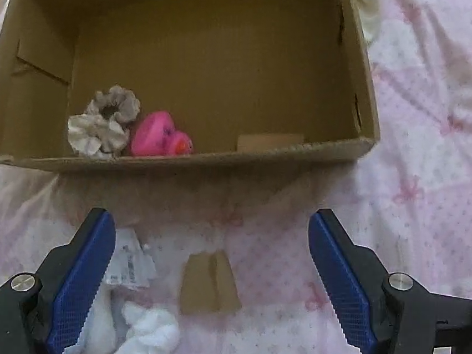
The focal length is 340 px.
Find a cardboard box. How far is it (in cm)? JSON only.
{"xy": [221, 11], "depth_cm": 30.3}
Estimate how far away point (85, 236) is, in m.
0.094
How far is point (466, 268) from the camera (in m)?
0.161
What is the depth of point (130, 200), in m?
0.272
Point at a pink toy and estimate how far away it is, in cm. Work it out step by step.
Pixel: (156, 136)
Edges: (133, 134), (184, 132)
Apparent span = sqrt((184 - 133)^2 + (134 - 132)^2) = 51 px
Physical span: about 4.1 cm
Depth = focal length * physical span / apparent span = 340 * 4.1 / 51 = 27.3 cm
